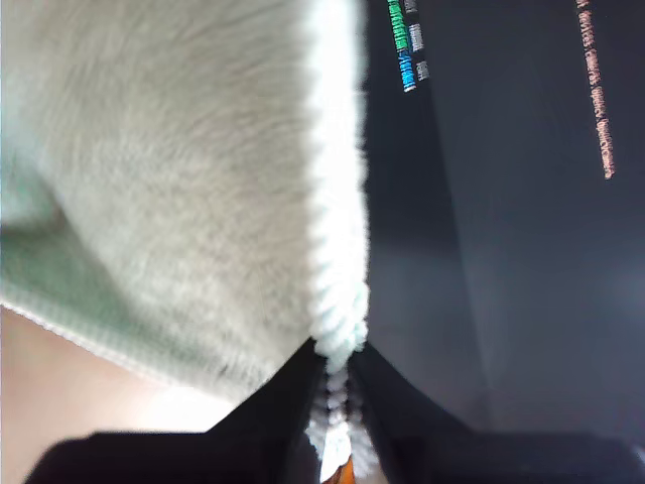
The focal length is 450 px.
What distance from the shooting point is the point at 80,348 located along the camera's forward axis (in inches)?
10.98

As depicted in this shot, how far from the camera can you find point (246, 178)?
168 mm

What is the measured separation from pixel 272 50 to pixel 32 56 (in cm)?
12.1

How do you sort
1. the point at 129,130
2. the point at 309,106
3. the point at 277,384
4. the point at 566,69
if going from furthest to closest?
the point at 566,69 > the point at 129,130 > the point at 309,106 > the point at 277,384

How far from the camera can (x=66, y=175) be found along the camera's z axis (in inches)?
8.52

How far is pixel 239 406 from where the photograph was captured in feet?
0.28

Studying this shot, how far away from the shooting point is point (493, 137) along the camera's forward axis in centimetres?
25.2

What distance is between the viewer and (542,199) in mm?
245

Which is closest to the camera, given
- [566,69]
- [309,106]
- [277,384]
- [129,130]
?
[277,384]

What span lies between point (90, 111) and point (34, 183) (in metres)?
0.05

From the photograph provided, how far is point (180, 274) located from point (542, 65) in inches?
8.15

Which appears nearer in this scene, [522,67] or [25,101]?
[25,101]

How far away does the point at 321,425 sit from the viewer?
0.11 meters

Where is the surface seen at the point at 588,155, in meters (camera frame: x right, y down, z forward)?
(0.132, -0.045, 0.234)

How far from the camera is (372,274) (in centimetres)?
29.9

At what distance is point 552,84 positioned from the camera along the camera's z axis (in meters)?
0.24

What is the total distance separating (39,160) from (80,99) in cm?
3.9

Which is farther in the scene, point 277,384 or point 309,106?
point 309,106

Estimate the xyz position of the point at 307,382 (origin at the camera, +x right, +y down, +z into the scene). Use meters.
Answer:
(-0.004, 0.029, 0.095)

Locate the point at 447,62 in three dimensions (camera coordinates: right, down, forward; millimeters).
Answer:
(66, -102, 256)

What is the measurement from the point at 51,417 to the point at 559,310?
0.954 ft

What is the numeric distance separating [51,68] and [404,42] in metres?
0.18

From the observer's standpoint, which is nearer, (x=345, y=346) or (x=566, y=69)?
(x=345, y=346)
